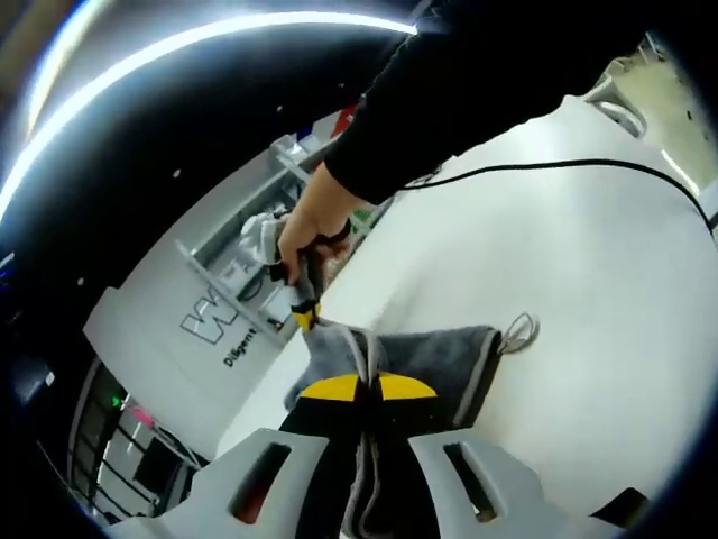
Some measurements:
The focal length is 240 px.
Identify whichever of the point at [539, 124] and the point at [523, 411] lies farther from the camera.
a. the point at [523, 411]
b. the point at [539, 124]
=> b. the point at [539, 124]
More than 10 feet between the camera and the point at [193, 386]?
a. Yes
b. No
=> b. No
Determine whether the point at [395, 218] or the point at [232, 181] is closer to the camera.
a. the point at [395, 218]
b. the point at [232, 181]
=> a. the point at [395, 218]
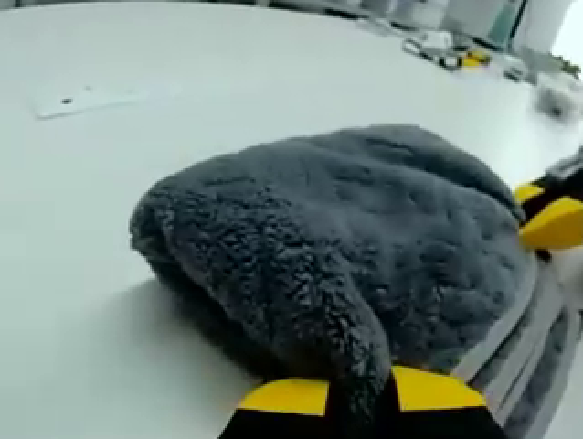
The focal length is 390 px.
Identify whichever of the point at [267, 108] and the point at [344, 26] lies farther from the camera.
a. the point at [344, 26]
b. the point at [267, 108]
=> a. the point at [344, 26]
More than 0.2 feet between the camera and the point at [99, 370]?
a. Yes
b. No
=> a. Yes
Determine whether the point at [117, 275] or the point at [243, 293] is closer to the camera.
a. the point at [243, 293]
b. the point at [117, 275]
=> a. the point at [243, 293]
